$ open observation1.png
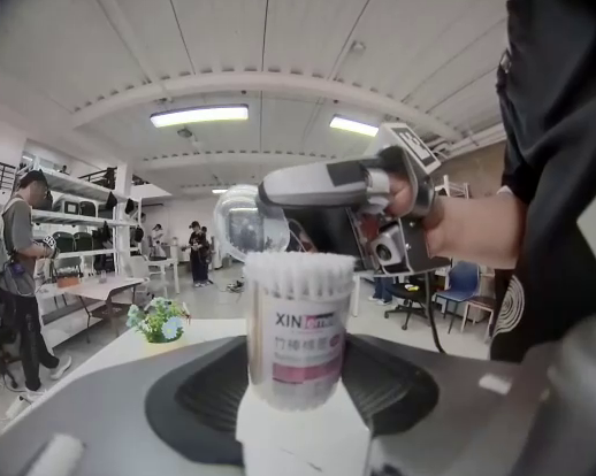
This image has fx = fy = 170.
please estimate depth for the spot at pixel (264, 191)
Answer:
approx. 0.12 m
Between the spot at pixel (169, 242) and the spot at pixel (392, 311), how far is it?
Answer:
approx. 5.75 m
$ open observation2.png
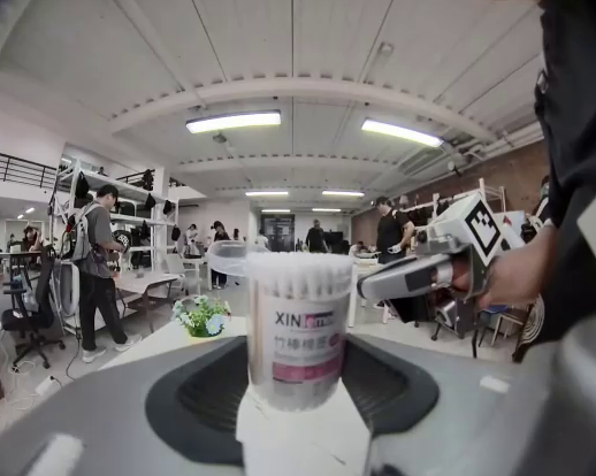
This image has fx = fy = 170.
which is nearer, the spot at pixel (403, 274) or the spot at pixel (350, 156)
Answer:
the spot at pixel (403, 274)
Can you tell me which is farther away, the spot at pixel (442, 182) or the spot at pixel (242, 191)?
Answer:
the spot at pixel (242, 191)
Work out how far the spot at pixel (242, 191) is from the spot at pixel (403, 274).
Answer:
approx. 5.33 m
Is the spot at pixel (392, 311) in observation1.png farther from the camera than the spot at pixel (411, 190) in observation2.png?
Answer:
no
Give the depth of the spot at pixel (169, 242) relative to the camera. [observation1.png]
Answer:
approx. 4.42 m
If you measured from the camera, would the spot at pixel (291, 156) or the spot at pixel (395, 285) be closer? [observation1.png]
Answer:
the spot at pixel (395, 285)
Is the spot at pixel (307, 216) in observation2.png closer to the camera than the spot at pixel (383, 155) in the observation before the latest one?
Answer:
no
